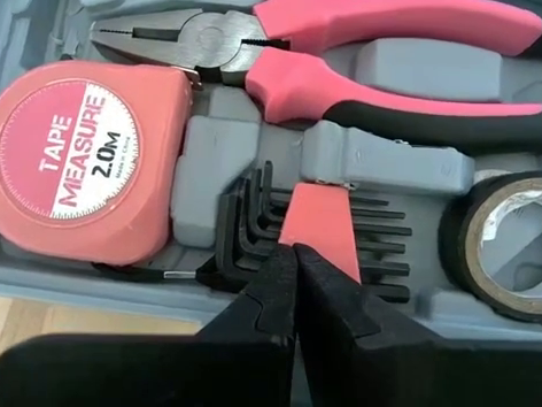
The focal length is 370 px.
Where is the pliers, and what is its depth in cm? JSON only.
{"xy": [255, 51], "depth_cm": 11.0}
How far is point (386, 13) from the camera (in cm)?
11.4
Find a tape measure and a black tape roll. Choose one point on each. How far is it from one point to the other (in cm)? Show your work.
Tape measure: pixel (84, 123), depth ≈ 10.1 cm
Black tape roll: pixel (470, 209), depth ≈ 10.5 cm
Gap across the image ≈ 11.0 cm
Depth gap = 10.5 - 10.1 = 0.4 cm
Total distance = √(gap across the image² + depth gap²) = √(11.0² + 0.4²) = 11.0 cm
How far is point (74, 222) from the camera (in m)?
0.10
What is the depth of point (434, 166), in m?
0.10
